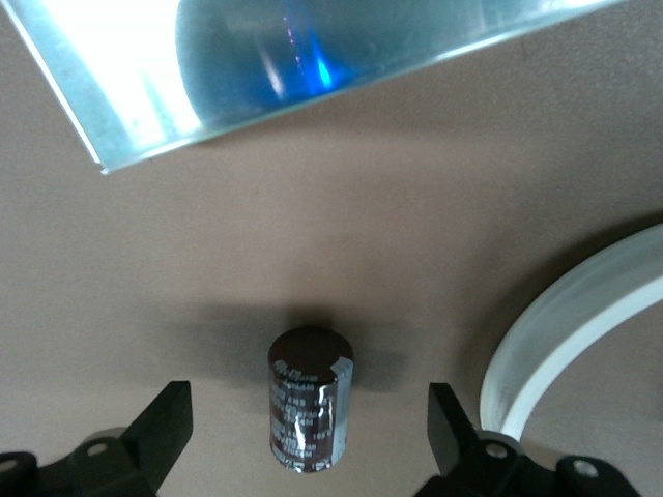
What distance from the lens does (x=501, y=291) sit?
0.144 m

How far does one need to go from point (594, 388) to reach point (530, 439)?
0.119 feet

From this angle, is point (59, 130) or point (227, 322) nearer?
point (59, 130)

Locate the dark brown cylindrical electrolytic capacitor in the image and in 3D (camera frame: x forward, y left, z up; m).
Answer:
[308,413], at (0.135, 0.009, -0.054)

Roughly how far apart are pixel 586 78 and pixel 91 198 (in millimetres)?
156

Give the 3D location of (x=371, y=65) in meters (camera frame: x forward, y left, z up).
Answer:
(0.077, -0.007, 0.036)

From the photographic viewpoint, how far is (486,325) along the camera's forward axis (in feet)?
0.494

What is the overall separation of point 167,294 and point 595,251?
0.499ft

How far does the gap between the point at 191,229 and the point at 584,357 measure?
0.156 metres

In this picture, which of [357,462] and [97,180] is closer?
[97,180]

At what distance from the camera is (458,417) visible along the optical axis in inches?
4.86

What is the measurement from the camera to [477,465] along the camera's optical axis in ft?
0.323

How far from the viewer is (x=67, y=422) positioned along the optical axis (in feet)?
0.597

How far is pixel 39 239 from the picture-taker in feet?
0.459

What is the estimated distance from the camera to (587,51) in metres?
0.109

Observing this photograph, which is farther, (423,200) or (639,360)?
(639,360)

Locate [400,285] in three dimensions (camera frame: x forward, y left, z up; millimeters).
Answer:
(144, -23, -12)

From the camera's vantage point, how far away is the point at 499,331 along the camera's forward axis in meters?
0.152
